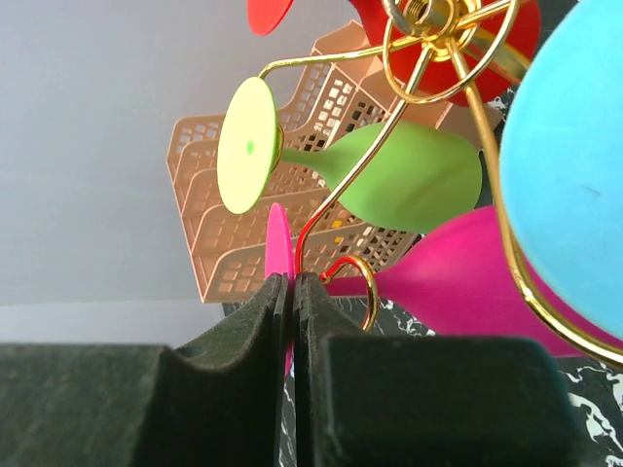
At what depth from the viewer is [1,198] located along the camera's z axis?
0.696 meters

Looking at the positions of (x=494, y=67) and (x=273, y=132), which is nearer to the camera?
(x=494, y=67)

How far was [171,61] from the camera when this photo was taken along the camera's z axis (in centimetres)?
61.9

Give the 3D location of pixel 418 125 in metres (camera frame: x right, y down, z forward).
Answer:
(0.072, -0.076, 0.260)

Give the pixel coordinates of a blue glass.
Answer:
(564, 166)

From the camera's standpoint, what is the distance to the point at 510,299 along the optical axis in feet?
0.505

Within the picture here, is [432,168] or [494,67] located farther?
[432,168]

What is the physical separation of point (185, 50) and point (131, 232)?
1.419 feet

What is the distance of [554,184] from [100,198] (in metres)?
0.841

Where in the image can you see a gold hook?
(370, 291)

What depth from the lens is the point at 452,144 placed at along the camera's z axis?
0.260 metres

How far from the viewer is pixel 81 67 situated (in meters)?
0.581

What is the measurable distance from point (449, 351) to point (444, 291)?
0.139m

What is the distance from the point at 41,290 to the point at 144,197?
369 millimetres

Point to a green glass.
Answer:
(409, 175)

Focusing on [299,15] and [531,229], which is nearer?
[531,229]

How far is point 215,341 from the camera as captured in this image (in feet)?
0.258

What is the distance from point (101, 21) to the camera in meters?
0.546

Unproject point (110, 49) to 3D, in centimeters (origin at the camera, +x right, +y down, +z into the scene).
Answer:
(-30.7, -28.6, 57.6)

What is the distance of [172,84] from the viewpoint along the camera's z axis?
647 mm
